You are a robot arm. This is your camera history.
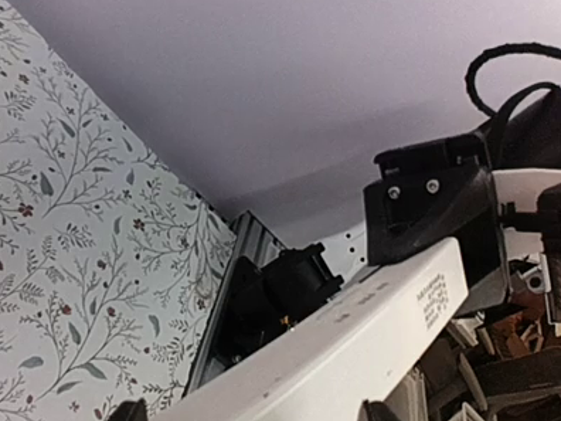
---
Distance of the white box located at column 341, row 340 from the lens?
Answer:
125 mm
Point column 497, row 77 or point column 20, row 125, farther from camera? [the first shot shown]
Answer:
point column 497, row 77
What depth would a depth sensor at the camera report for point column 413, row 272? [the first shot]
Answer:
168 mm
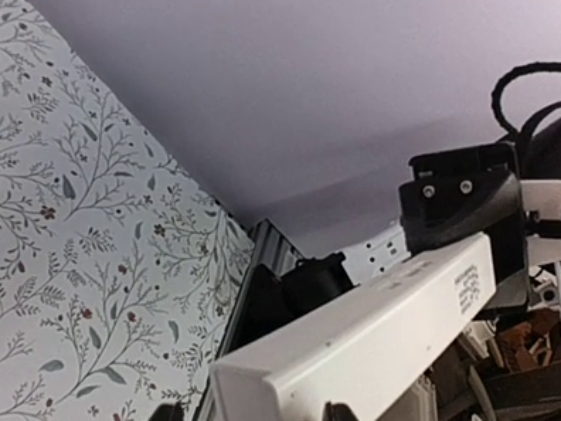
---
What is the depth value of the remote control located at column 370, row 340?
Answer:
118 mm
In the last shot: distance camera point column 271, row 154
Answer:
764 mm
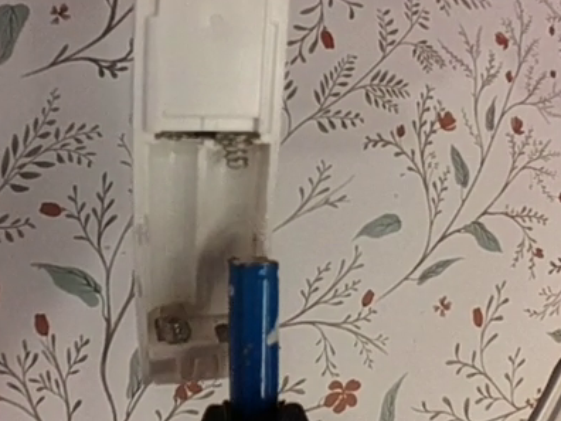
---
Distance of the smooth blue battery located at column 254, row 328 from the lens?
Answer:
94 mm
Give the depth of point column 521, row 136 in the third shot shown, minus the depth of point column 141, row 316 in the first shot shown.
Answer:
-248 mm
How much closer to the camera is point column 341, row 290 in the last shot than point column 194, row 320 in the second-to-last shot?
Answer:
342 mm
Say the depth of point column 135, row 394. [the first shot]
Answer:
452 mm
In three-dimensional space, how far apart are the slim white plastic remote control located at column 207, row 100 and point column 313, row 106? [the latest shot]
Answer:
150 mm
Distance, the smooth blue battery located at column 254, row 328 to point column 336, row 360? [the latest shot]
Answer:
138 mm
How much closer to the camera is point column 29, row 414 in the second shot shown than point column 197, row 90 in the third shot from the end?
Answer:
376 mm
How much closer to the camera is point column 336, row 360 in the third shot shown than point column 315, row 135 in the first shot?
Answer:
519 mm
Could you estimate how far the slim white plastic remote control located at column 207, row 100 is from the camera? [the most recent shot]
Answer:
86 mm
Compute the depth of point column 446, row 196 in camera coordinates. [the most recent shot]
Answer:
248 mm
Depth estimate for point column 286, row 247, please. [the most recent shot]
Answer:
218 mm
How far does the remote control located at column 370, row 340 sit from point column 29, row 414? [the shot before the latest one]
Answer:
348 mm
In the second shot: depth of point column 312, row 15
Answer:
644 mm
